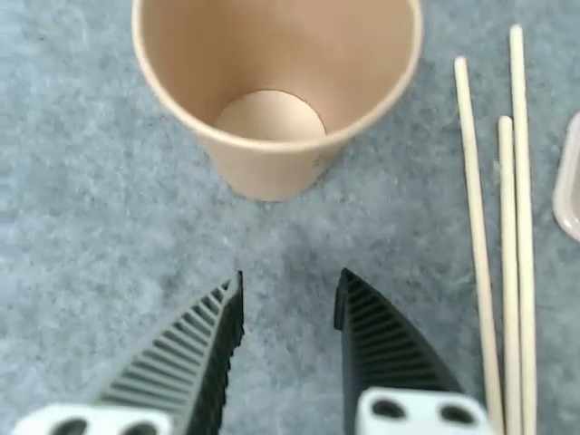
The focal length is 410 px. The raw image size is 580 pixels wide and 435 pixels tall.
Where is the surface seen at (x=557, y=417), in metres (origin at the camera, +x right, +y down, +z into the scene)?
(0.117, 0.087, 0.177)

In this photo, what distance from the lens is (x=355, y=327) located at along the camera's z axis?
105 millimetres

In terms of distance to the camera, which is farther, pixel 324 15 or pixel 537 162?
pixel 537 162

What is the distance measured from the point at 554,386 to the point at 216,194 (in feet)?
0.56

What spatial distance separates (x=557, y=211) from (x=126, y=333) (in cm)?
20.1

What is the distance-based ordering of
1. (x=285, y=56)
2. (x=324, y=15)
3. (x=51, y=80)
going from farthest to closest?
(x=51, y=80) > (x=285, y=56) > (x=324, y=15)

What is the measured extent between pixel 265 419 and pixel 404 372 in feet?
0.33

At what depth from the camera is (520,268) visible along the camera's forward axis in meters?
0.19

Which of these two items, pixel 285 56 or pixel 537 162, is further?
pixel 537 162

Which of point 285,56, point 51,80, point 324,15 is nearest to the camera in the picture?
point 324,15

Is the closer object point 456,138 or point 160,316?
point 160,316

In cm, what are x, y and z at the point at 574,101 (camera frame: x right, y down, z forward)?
(14.5, -5.9, 20.8)

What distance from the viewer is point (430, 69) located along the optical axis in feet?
0.67

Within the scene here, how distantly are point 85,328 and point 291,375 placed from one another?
88 millimetres

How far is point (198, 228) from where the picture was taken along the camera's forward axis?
0.18 meters

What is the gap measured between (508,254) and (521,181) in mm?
36

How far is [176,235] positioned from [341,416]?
0.10m

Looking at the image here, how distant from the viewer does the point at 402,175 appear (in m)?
0.19

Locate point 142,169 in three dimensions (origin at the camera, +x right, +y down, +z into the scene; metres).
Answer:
(-0.066, -0.022, 0.186)

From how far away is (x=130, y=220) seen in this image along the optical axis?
0.18m

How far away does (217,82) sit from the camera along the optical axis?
168 mm

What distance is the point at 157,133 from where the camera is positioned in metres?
0.19

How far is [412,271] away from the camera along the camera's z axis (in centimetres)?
18.5
